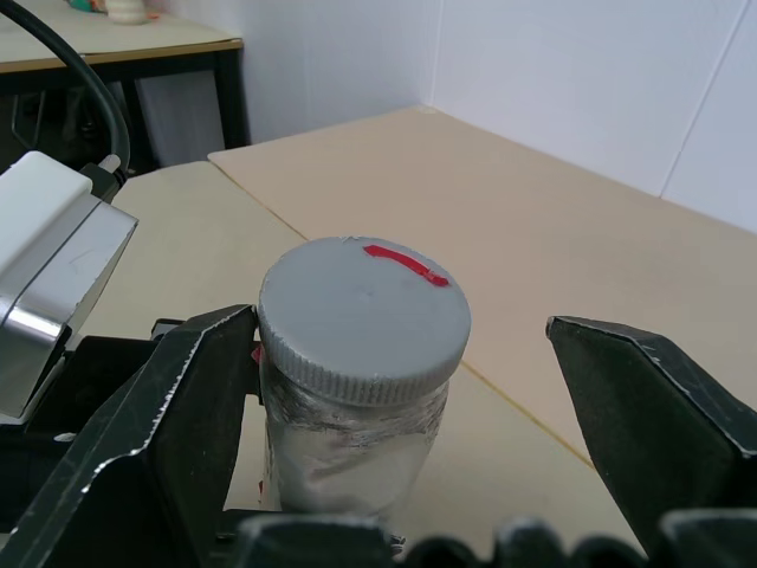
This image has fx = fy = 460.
**what is distance of the grey lid to the camera
No need to be exact. Spell it out.**
eighty-seven millimetres

**Looking at the picture, what's the actual width of the grey lid? No need to be exact. Spell it out.**
forty-one millimetres

